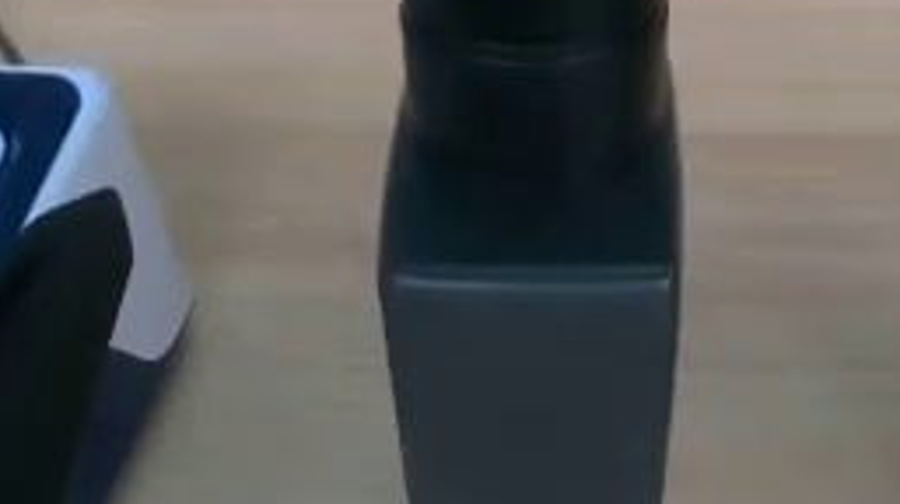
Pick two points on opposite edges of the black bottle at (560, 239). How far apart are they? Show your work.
Physical size ≈ 3.1 cm
Endpoints: (384, 235), (678, 243)
Apparent size = √((678 − 384)² + (243 − 235)²) = 294 px
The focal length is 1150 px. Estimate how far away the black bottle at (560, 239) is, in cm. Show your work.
Distance = focal length × physical size ÷ apparent size = 1150 × 3.1 ÷ 294 = 12.1 cm
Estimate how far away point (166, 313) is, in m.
0.24
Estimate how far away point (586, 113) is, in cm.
11.5
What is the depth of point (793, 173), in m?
0.28
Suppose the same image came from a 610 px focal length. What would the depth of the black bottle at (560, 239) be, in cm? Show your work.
Distance = focal length × physical size ÷ apparent size = 610 × 3.1 ÷ 294 = 6.4 cm
